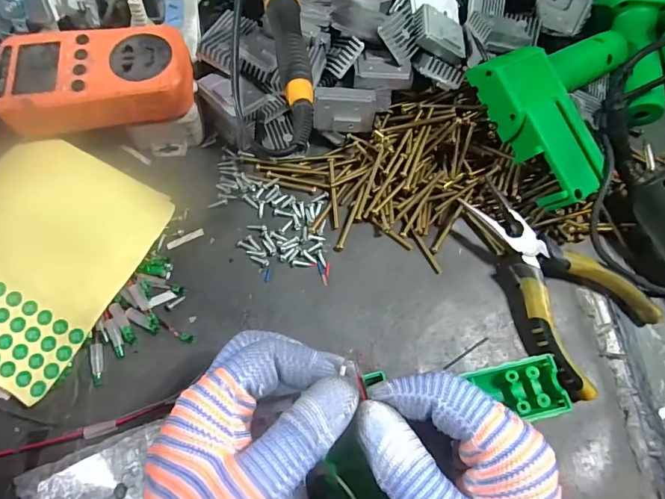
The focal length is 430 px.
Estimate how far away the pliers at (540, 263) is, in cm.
30.5
